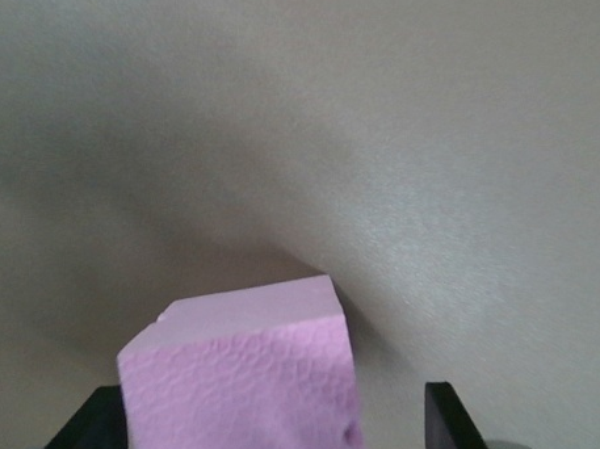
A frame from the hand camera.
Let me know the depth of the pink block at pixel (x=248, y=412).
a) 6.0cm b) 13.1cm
b) 13.1cm
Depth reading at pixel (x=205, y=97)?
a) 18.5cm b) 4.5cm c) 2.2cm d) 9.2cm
a) 18.5cm
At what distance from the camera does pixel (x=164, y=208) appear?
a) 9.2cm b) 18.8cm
b) 18.8cm
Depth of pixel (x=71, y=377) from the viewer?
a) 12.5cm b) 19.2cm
b) 19.2cm
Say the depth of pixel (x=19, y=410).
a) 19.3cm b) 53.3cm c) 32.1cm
a) 19.3cm
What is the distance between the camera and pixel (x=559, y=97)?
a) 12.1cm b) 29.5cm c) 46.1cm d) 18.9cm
d) 18.9cm
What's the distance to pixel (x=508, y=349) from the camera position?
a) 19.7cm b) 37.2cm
a) 19.7cm
